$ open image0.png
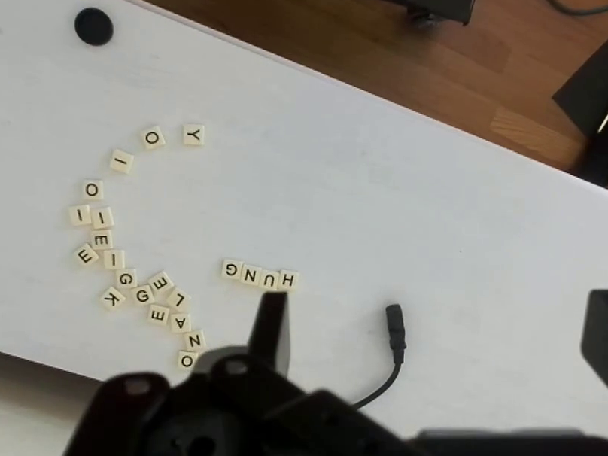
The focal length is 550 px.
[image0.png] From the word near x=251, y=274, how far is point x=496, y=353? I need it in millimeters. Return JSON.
{"estimate_mm": 275}

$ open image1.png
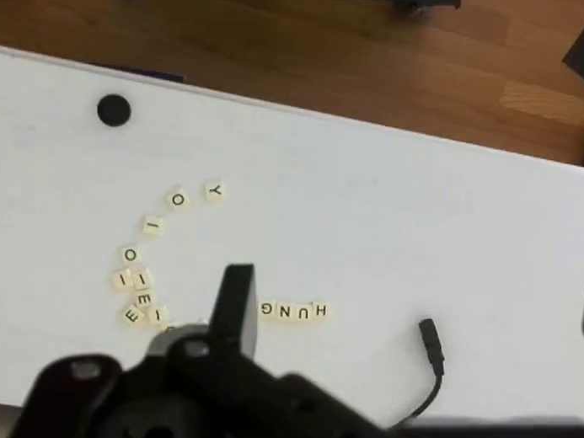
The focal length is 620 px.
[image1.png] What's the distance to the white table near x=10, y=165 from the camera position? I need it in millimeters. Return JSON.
{"estimate_mm": 620}

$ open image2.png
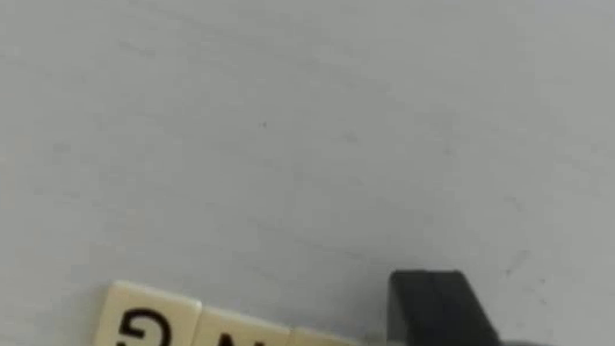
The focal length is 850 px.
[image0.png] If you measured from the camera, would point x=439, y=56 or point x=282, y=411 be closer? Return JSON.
{"estimate": "point x=282, y=411"}

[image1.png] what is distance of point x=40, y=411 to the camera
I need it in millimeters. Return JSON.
{"estimate_mm": 99}

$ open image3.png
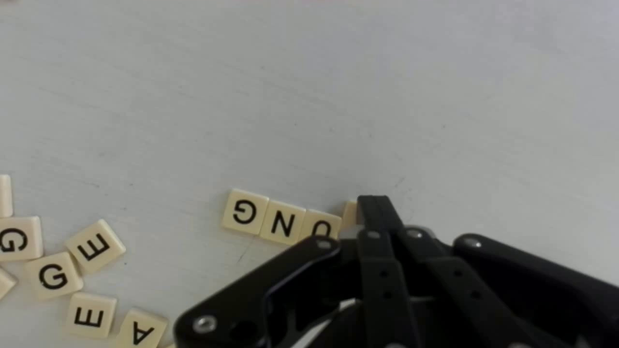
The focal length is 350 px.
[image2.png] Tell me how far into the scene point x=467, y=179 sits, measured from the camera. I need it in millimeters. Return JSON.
{"estimate_mm": 179}

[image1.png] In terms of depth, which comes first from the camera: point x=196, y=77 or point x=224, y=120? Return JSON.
{"estimate": "point x=224, y=120"}

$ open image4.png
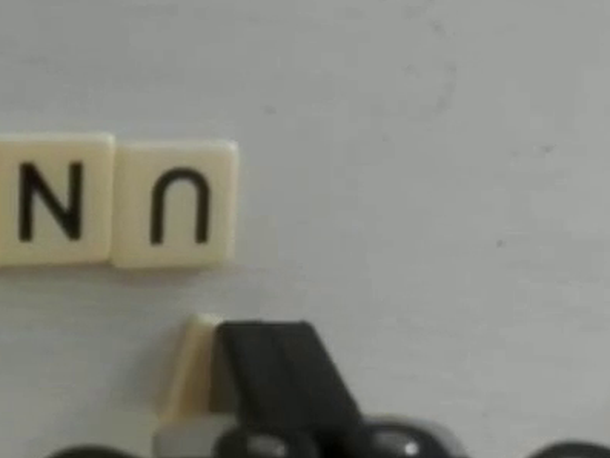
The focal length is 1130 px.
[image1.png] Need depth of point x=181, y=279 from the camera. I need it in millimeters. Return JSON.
{"estimate_mm": 640}

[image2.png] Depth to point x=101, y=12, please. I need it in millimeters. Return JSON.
{"estimate_mm": 165}

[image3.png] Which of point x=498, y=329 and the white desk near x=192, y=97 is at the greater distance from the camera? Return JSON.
{"estimate": "white desk near x=192, y=97"}

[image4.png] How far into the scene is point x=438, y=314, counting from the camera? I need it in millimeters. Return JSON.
{"estimate_mm": 192}

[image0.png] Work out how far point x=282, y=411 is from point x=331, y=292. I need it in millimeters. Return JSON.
{"estimate_mm": 472}

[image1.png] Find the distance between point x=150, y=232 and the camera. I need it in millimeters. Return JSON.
{"estimate_mm": 632}

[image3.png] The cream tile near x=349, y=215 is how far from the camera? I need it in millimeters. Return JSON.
{"estimate_mm": 179}

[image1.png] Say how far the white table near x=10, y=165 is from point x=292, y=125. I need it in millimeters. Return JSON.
{"estimate_mm": 282}

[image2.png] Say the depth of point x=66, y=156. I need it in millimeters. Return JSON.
{"estimate_mm": 165}

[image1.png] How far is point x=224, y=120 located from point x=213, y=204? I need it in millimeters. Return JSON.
{"estimate_mm": 85}

